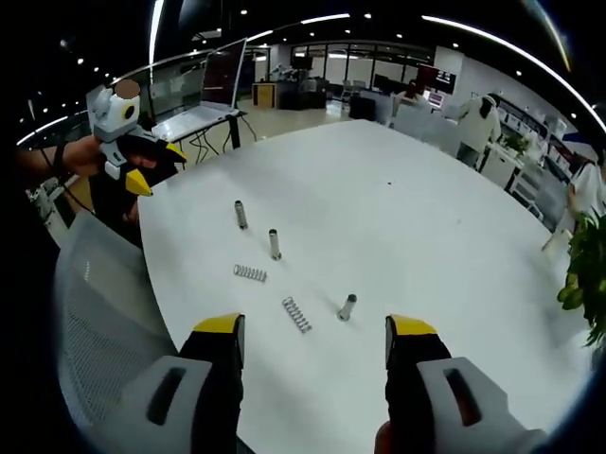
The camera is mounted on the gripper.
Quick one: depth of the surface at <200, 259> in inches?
It's 12.1 in away.
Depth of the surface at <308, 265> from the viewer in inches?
Looks like 12.3 in.
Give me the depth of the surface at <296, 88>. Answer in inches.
I'd estimate 162.7 in.
